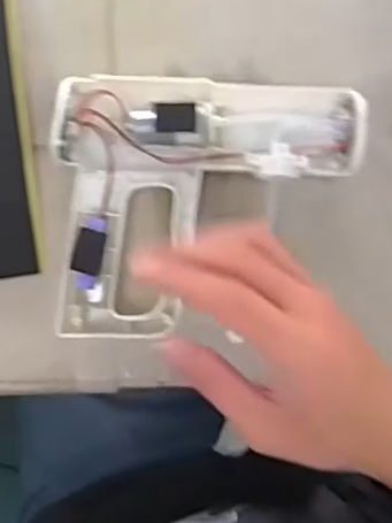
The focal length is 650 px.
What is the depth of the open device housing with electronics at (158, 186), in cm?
45.6
